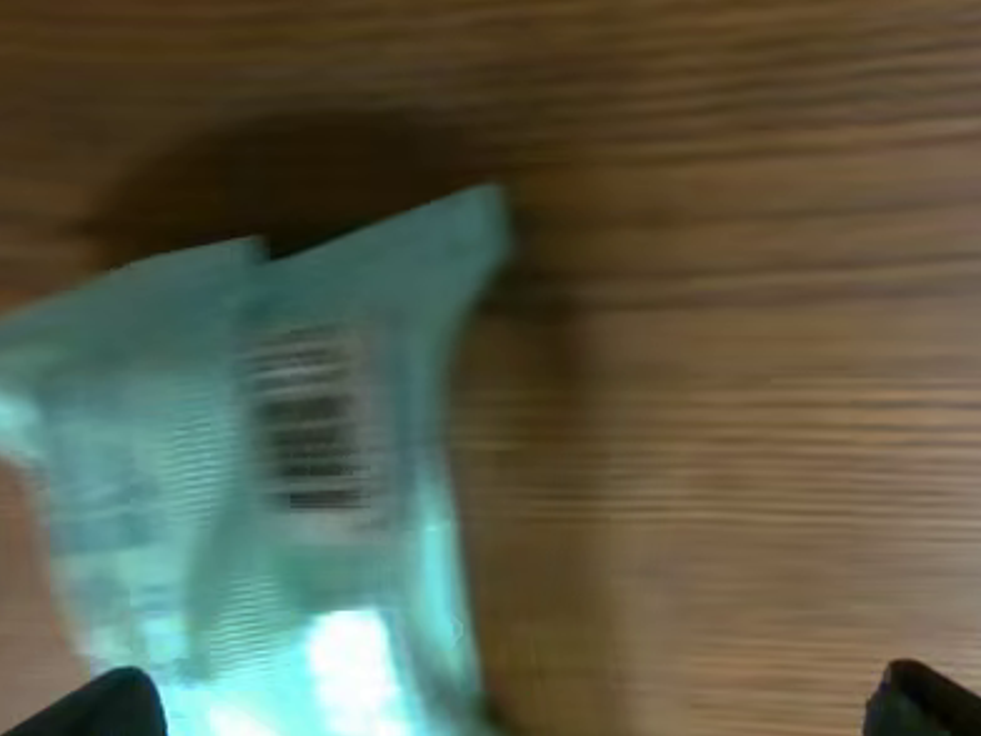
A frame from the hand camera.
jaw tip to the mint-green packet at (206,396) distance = 0.05 metres.
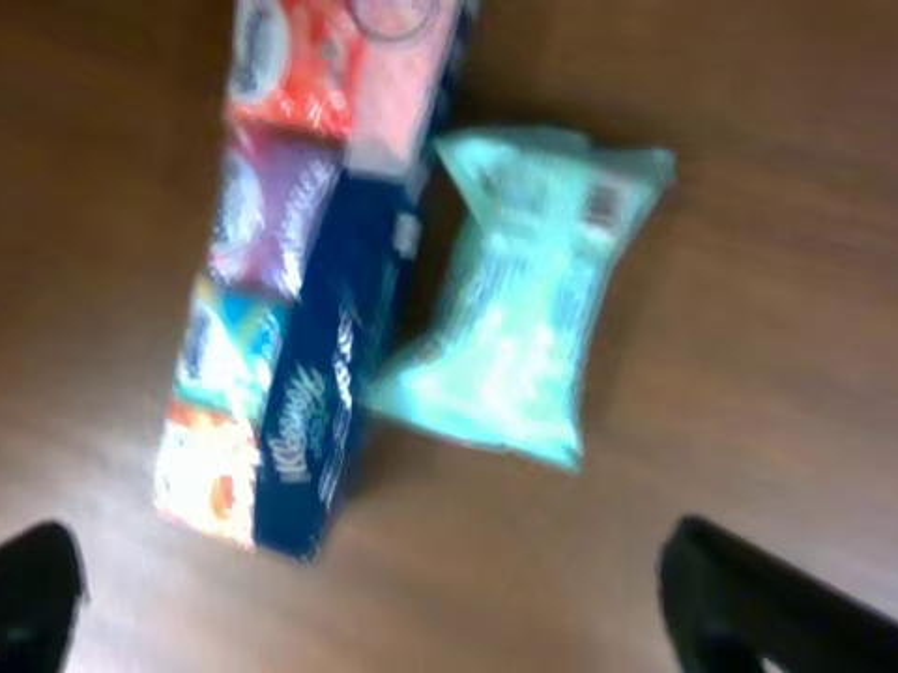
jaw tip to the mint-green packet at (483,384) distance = 0.13 metres.
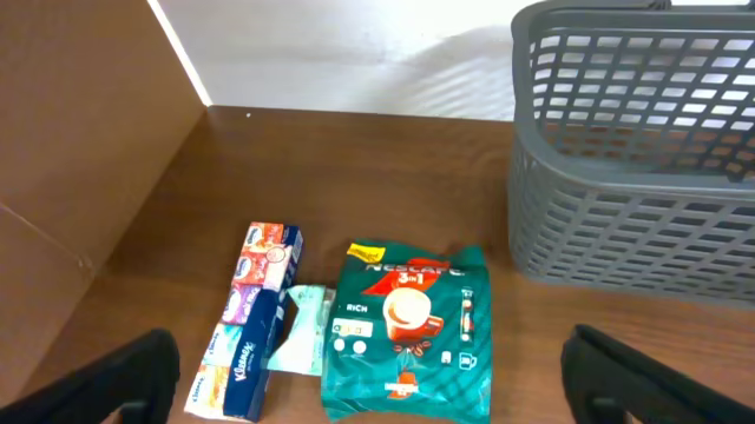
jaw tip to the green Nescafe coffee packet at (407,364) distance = 0.37 metres.
